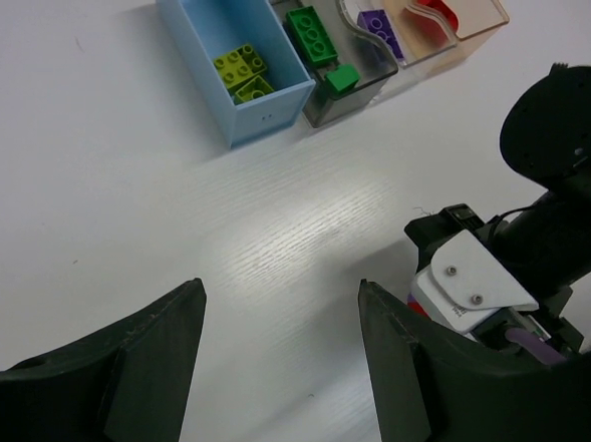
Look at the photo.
> How far apart are the jaw tips and the blue bin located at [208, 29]?
~34.6 cm
> Where does the purple lego sit, left or right, with respect to the gripper?
right
> Looking at this photo, what's the depth of the purple lego?
~42.1 cm
